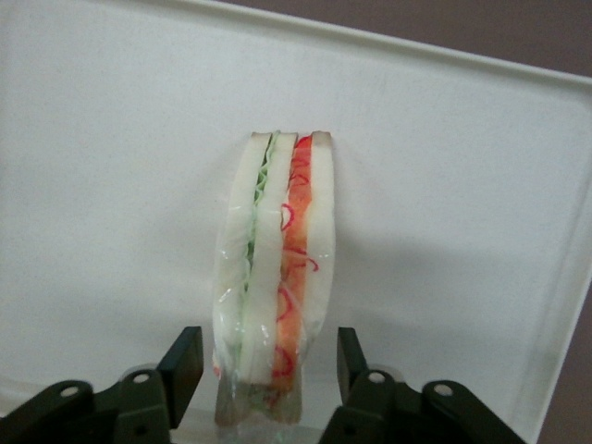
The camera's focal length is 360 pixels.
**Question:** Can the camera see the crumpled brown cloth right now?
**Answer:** no

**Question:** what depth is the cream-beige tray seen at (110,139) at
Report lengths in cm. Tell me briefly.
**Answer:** In camera coordinates, the cream-beige tray seen at (110,139) has a depth of 20.5 centimeters.

